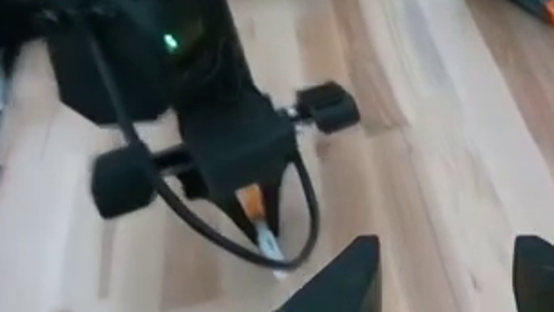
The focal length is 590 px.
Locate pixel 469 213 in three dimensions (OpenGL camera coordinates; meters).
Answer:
(0.144, -0.043, -0.421)

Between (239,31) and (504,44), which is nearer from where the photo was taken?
(504,44)

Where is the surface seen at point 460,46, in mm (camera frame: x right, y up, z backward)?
(173, 103, -532)

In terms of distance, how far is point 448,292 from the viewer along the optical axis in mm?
390

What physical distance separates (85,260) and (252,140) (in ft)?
0.756

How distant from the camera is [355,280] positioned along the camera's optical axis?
0.277ft

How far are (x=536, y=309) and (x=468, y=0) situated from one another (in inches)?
21.10

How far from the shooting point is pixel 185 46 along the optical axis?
1.021ft

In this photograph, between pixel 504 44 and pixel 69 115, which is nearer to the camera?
pixel 504 44

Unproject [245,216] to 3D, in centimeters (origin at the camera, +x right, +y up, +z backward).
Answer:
(-2.1, -4.4, -43.8)

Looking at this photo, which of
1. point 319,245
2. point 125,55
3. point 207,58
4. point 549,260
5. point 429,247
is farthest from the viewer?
point 319,245

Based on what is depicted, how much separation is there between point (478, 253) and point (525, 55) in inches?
8.05

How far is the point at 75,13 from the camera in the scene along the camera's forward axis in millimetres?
300

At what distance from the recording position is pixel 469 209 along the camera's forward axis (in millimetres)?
424

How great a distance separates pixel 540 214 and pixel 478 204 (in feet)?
0.151

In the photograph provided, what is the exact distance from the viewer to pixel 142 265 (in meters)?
0.493

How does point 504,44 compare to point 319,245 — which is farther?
point 504,44

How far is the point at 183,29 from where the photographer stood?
0.315 metres

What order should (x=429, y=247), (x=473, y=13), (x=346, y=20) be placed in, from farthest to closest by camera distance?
(x=346, y=20)
(x=473, y=13)
(x=429, y=247)

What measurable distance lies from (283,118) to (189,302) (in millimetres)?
174

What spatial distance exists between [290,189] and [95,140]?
0.221m

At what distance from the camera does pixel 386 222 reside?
1.449ft

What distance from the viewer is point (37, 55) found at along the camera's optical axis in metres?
0.735
